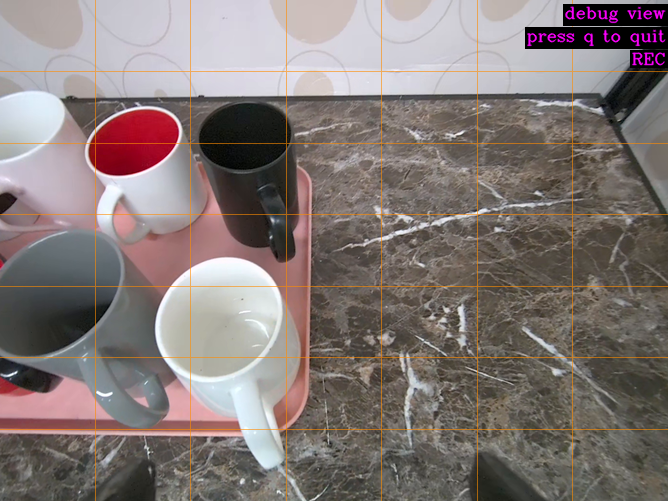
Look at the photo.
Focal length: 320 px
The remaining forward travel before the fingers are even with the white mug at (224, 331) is 7.2 inches.
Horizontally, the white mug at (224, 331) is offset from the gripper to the left.
